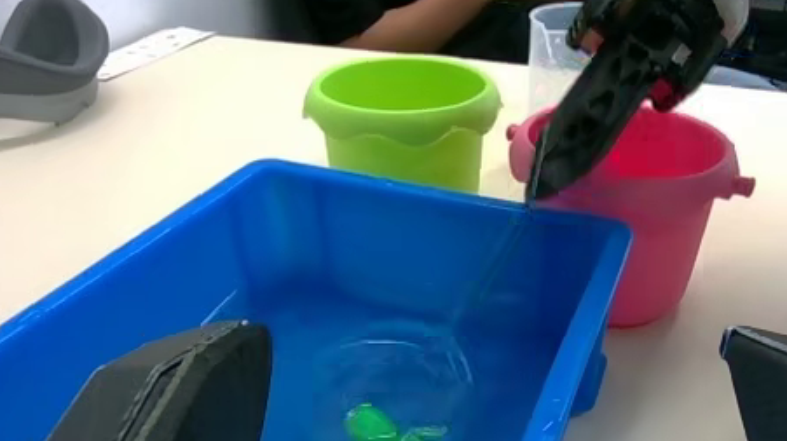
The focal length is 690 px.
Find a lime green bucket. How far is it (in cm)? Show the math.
Pixel: (377, 135)
Endpoints: (306, 97), (487, 132)
Size in pixels = sqrt((487 - 306)**2 + (132 - 97)**2) = 184 px
Real size ~ 10.1 cm
Depth = focal length * real size / size in pixels = 690 * 10.1 / 184 = 37.9 cm
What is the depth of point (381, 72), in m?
0.437
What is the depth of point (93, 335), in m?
0.252
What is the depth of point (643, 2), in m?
0.239
